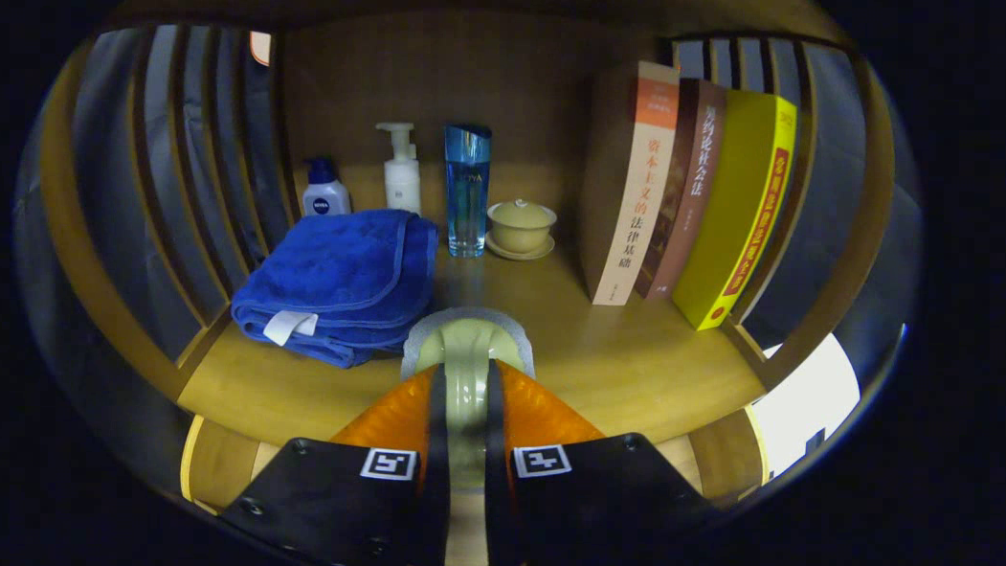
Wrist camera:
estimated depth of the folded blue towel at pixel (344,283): 25 centimetres.
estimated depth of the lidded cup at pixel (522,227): 37 centimetres.
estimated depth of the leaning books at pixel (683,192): 25 centimetres.
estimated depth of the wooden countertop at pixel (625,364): 24 centimetres.
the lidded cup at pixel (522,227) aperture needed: 9 centimetres.
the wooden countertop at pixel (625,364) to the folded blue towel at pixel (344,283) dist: 27 centimetres.
